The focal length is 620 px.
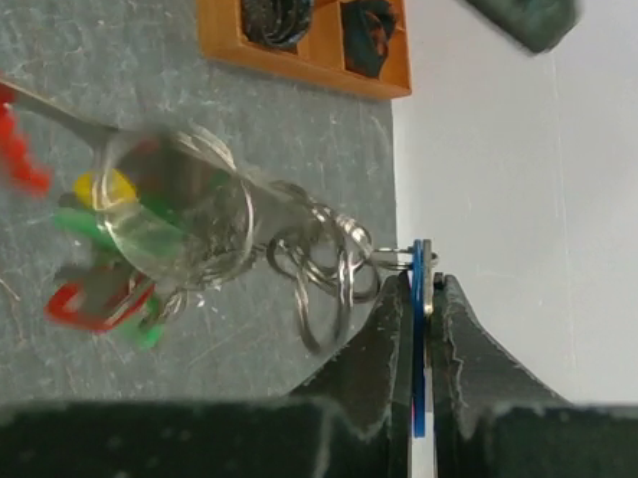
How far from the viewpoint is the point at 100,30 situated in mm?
514

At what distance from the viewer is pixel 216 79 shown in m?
0.614

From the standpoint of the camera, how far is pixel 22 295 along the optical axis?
0.455 m

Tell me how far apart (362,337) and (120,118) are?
1.520ft

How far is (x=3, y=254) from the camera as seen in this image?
1.469 feet

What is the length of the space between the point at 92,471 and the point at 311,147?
0.706 meters

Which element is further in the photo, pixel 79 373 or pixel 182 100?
pixel 182 100

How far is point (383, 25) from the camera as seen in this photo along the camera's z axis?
29.73 inches

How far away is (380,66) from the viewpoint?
75.9 cm

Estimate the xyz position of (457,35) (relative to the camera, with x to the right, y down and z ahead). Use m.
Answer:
(0.198, -0.293, 0.864)

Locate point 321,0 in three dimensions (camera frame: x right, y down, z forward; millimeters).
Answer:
(5, -263, 687)

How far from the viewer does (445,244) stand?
87.0 centimetres

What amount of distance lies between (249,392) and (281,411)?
1.995ft

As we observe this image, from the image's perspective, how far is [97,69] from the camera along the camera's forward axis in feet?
1.677

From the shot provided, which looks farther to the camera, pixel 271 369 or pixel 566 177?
pixel 566 177

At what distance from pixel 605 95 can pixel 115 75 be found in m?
0.574

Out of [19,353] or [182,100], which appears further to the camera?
[182,100]
